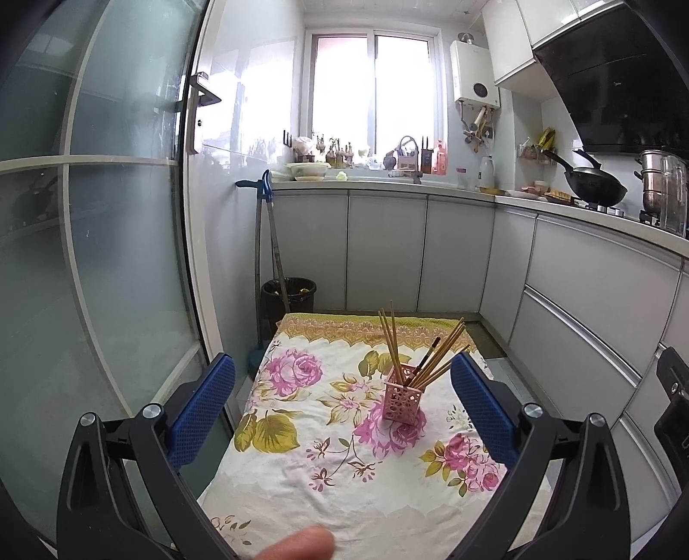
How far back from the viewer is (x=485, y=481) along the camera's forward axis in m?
0.311

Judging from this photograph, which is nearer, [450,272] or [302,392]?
[302,392]

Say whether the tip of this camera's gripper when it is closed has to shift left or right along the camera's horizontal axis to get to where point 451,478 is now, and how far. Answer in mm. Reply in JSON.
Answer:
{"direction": "right", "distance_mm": 180}

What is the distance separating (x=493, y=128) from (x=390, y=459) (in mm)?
2099

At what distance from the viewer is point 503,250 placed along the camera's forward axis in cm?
117.7

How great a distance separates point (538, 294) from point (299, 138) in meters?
1.703

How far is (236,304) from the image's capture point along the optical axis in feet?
3.036

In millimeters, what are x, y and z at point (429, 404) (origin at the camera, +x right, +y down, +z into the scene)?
(188, 271, 523)

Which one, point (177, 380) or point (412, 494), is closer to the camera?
point (412, 494)

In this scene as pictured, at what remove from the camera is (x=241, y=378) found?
949 mm

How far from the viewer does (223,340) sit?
812 millimetres

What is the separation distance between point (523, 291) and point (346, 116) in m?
1.677

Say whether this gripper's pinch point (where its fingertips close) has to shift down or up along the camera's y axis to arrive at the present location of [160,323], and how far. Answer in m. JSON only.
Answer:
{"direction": "down", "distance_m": 0.036}

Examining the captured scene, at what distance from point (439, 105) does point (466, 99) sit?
254mm

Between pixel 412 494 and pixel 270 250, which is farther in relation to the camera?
pixel 270 250

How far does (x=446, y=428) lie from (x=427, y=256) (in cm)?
102.5

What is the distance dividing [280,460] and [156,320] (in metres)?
0.316

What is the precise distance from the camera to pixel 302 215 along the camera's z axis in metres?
1.303

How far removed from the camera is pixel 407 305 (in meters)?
1.454

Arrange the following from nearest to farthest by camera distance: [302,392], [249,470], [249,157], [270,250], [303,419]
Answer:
[249,470]
[303,419]
[302,392]
[249,157]
[270,250]

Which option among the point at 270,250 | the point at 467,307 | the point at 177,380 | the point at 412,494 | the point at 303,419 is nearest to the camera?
the point at 412,494

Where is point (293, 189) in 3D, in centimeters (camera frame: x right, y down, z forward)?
(-25.5, -46.3, 125.8)

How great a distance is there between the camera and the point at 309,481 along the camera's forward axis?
1.111 ft

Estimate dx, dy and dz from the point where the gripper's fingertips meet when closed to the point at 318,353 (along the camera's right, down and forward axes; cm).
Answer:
(-7.2, 15.6, 56.5)

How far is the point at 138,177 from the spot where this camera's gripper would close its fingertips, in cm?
38.7

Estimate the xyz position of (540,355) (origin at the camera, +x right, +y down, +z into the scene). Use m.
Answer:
(0.789, 0.296, 0.830)

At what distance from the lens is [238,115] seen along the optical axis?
797 millimetres
